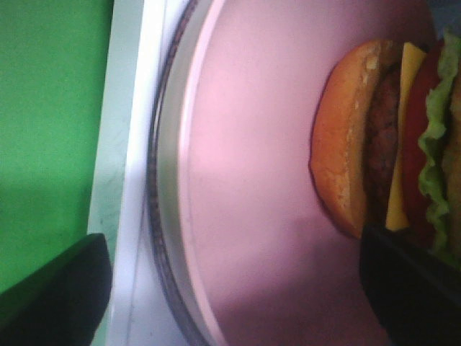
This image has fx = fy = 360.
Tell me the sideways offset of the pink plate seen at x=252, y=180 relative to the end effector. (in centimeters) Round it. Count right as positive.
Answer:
1
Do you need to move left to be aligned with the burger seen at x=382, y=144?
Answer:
nope
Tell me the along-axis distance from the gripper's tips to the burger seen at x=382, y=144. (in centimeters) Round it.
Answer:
5
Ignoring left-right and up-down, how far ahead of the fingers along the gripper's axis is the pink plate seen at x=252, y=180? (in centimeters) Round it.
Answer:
5
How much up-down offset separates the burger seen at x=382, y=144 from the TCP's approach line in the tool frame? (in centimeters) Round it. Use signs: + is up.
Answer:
2
